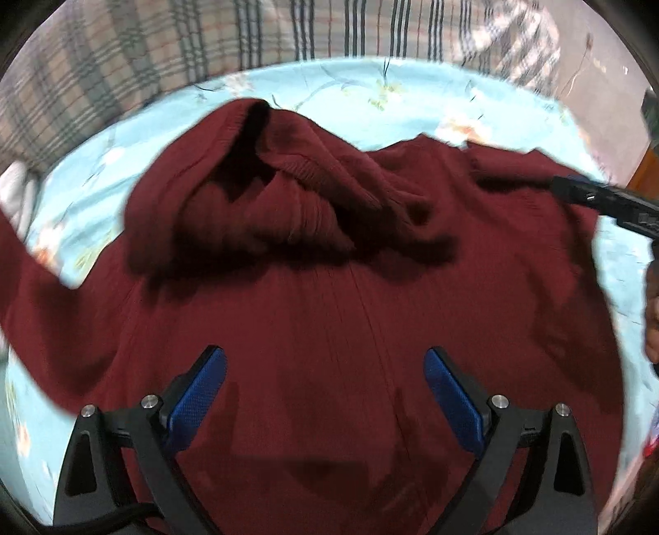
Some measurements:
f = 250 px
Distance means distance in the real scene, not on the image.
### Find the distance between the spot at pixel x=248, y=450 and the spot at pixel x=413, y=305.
135 millimeters

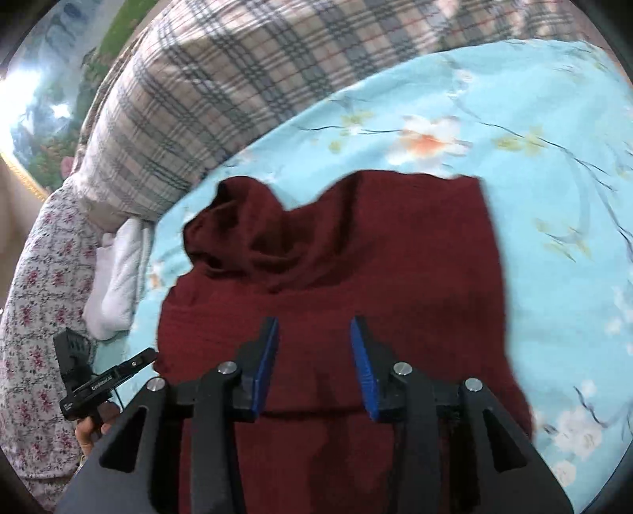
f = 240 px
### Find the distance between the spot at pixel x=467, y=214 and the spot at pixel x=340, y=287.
124 millimeters

